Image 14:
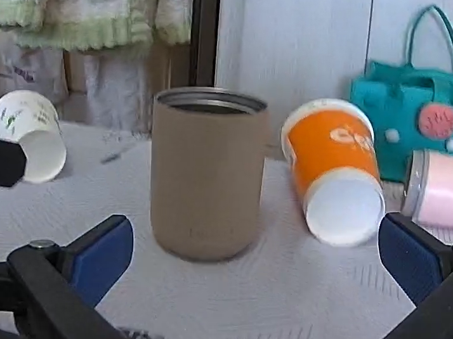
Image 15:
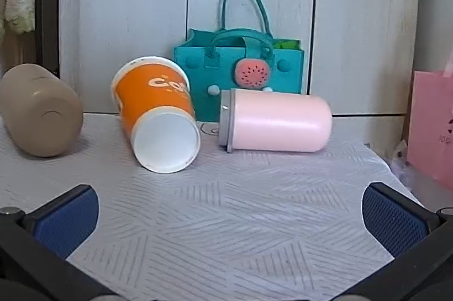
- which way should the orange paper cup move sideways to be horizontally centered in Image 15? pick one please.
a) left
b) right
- b
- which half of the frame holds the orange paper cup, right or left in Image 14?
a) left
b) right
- b
